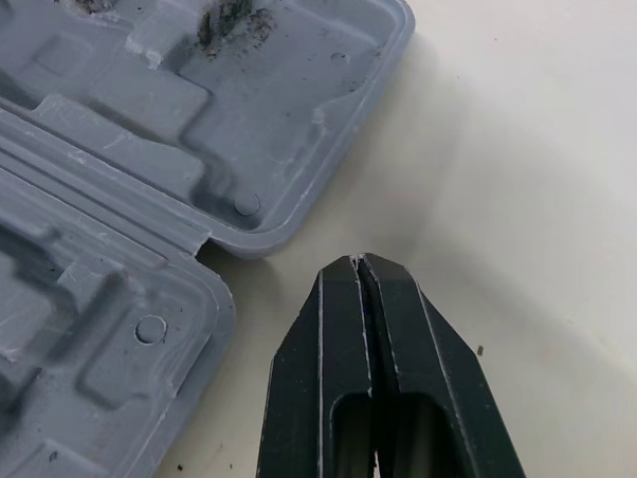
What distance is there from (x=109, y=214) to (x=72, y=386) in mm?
43

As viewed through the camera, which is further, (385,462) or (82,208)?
(82,208)

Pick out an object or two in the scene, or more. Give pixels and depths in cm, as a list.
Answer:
- hinge (182, 232): 10.7 cm

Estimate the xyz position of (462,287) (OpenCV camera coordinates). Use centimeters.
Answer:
(4.4, 1.5, 12.7)

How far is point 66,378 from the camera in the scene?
0.321 feet

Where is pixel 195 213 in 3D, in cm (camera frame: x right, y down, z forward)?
(-3.2, -0.7, 10.8)

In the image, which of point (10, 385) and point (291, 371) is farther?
point (10, 385)

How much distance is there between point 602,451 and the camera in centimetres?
11.5

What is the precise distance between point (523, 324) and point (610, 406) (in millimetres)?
33

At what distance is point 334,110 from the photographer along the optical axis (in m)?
0.132

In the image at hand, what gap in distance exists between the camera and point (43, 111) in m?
0.118

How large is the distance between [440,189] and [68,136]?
4.48 inches

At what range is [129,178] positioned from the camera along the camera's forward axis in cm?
11.0

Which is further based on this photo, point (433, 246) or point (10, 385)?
point (433, 246)

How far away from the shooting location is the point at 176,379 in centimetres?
9.7

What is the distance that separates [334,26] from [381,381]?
0.458ft

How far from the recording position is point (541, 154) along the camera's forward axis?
0.503 ft

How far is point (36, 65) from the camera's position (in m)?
0.133
